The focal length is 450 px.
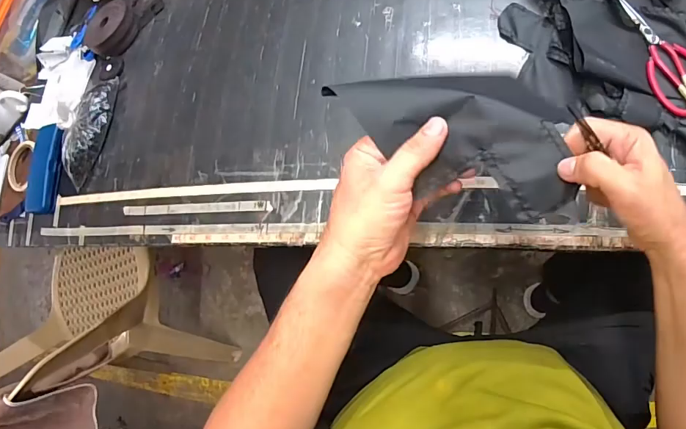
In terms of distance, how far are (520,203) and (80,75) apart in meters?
0.793

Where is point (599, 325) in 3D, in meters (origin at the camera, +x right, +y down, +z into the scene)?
(0.327, 0.138, 0.499)

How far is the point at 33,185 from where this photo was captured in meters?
0.658

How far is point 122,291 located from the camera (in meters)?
0.997

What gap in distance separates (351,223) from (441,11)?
1.295ft

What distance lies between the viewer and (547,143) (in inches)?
12.26

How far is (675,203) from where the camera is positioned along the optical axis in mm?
265

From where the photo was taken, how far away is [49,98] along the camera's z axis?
72.7cm

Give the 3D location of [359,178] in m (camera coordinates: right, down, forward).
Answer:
(0.012, -0.026, 0.329)

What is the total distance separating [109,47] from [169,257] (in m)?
0.983

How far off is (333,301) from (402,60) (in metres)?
0.356

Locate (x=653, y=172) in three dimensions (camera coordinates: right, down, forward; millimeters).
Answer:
(220, -36, 268)

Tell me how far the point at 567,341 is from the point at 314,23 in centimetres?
55.7

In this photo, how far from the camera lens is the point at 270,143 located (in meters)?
0.579

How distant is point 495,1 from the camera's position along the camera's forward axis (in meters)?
0.552

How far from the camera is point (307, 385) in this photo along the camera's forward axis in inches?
13.82

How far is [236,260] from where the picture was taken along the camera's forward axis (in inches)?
57.82
